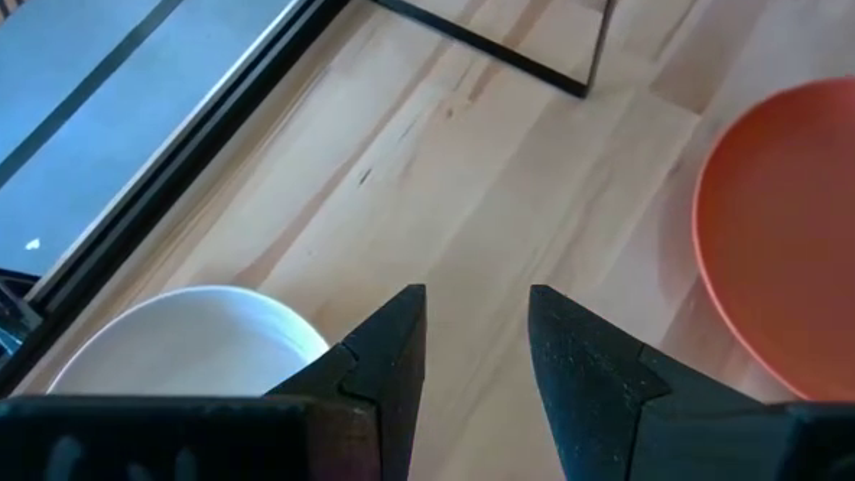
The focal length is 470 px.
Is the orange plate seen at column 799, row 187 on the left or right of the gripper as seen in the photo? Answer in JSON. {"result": "right"}
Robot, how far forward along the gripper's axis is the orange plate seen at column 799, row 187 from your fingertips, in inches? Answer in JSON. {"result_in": 6.8}
